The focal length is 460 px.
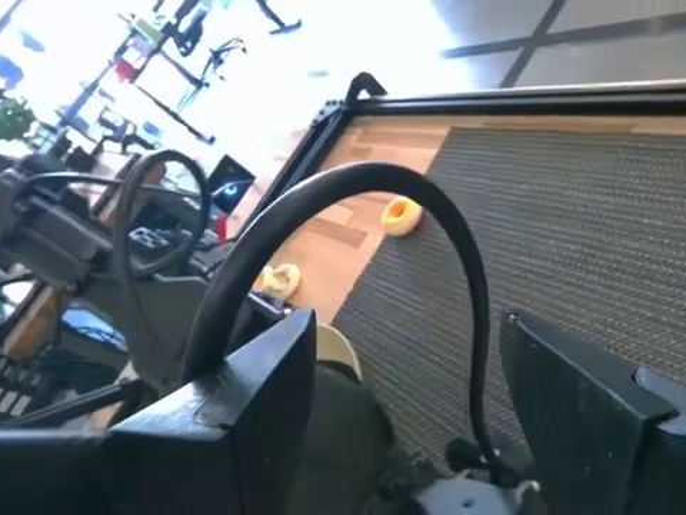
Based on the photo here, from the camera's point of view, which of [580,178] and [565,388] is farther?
[580,178]

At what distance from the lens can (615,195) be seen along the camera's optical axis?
0.372 metres

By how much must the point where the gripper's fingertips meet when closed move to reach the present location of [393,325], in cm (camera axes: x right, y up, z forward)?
(3.4, -5.0, 35.9)

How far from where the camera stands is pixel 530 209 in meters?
0.424

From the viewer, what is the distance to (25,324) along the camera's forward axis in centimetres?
156.9

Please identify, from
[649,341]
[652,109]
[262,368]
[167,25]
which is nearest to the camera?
[262,368]

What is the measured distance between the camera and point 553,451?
8.5 cm

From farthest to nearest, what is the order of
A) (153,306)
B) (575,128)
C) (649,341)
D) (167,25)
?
(167,25)
(575,128)
(649,341)
(153,306)

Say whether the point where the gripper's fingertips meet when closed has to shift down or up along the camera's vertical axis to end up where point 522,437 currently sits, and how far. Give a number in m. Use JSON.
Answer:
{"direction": "down", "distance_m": 0.110}

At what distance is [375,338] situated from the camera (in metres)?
0.476

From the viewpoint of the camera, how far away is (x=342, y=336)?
18.55 inches

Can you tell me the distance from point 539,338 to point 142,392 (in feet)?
2.276

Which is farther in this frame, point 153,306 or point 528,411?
point 153,306

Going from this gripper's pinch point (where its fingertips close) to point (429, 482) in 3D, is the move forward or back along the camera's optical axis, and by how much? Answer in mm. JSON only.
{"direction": "forward", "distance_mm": 111}

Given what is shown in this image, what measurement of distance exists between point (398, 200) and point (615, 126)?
0.232 meters

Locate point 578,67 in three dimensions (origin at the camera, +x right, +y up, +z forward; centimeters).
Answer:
(88.2, 71.0, 168.0)

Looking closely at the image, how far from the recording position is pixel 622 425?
6.5cm

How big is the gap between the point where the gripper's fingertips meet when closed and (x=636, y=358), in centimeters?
26.9

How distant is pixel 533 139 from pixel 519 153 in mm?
21

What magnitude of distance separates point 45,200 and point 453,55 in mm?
2323

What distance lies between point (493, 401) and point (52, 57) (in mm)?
4387

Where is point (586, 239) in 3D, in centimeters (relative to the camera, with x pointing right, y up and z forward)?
(20.1, 1.5, 37.0)

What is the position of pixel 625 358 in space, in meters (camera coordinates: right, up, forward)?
(0.194, -0.069, 0.306)

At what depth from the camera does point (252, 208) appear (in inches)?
31.94

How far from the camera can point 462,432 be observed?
0.359 m

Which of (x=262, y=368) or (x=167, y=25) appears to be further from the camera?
(x=167, y=25)

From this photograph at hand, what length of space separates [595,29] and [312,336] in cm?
210.4
